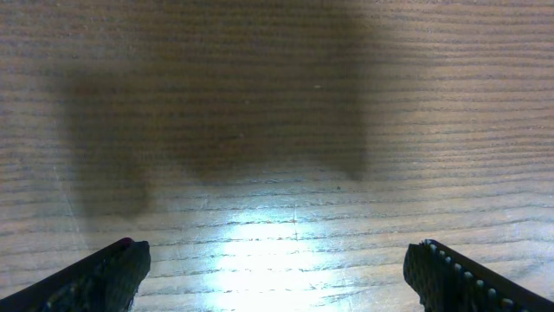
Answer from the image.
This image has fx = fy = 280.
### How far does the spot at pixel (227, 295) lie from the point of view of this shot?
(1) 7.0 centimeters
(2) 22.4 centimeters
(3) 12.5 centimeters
3

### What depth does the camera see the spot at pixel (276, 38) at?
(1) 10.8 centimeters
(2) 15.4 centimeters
1

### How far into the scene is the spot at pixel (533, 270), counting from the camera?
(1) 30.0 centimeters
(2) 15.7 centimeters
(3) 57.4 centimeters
2

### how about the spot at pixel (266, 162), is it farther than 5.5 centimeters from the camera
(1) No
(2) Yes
2

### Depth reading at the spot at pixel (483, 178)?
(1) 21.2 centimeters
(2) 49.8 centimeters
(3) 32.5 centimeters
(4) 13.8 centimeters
4

